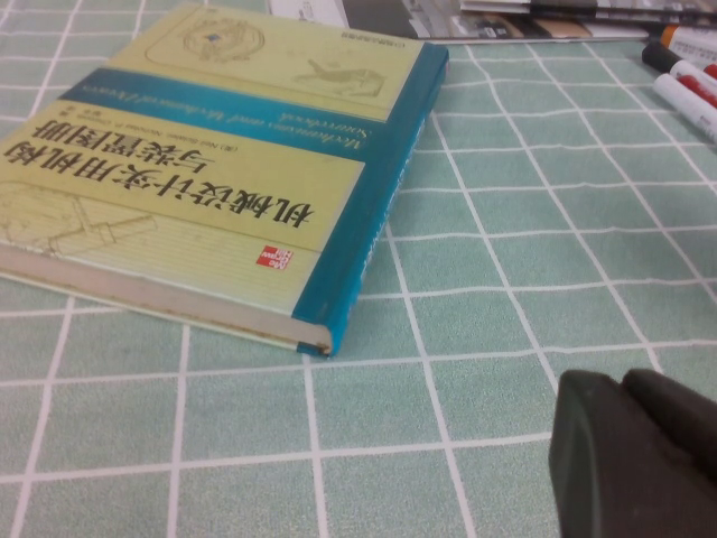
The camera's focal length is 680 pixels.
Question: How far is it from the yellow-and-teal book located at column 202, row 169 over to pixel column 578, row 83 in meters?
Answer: About 0.284 metres

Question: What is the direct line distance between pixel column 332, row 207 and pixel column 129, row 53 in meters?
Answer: About 0.187 metres

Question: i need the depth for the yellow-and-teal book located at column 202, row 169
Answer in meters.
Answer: About 0.332 metres

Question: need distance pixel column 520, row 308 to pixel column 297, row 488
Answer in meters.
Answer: About 0.132 metres

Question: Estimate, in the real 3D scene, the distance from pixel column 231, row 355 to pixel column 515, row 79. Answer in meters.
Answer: About 0.308 metres

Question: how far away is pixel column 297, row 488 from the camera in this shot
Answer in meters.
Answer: About 0.236 metres

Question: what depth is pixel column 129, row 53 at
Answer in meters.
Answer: About 0.412 metres

